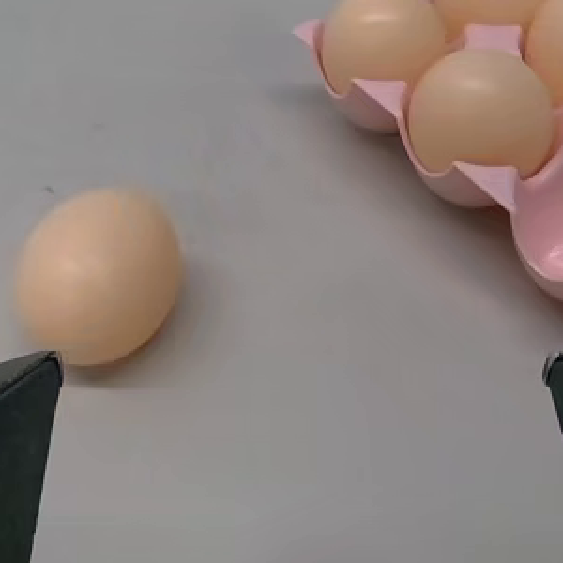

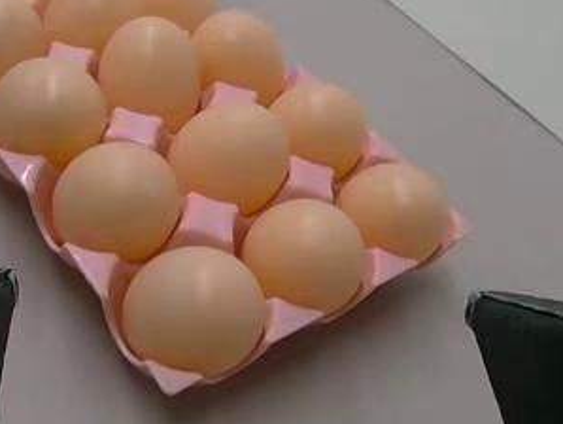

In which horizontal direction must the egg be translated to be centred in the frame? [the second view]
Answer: right
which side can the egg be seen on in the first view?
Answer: left
